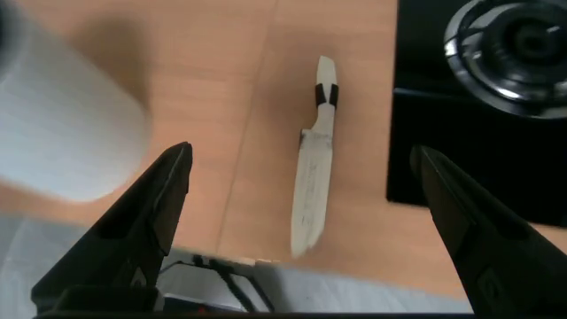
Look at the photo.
Prompt: Say the depth of the knife at <312, 191>.
Response: About 0.371 m.

Prompt: Hey, which is nearer the camera, the surface at <18, 127> or the surface at <42, 261>?
Response: Going with the surface at <18, 127>.

Prompt: how much behind the surface at <60, 134> is the surface at <422, 254>
Response: That's about 0.070 m.

